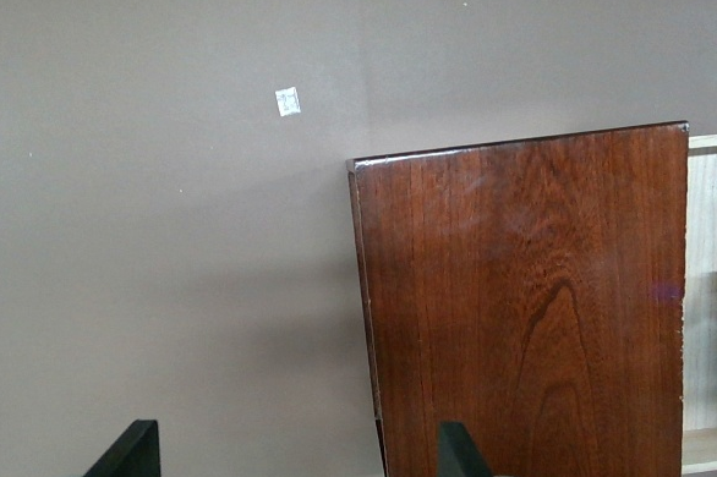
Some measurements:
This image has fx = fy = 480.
the box seen at (529,308) horizontal side vs hand ... Right.
fingertip approach distance the box seen at (529,308) ... 22 centimeters.
